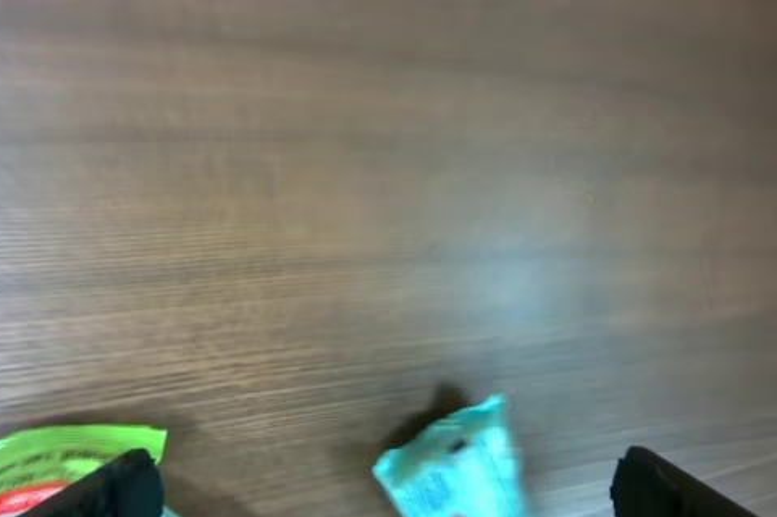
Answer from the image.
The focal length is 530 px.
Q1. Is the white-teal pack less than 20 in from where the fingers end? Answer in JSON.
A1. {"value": true}

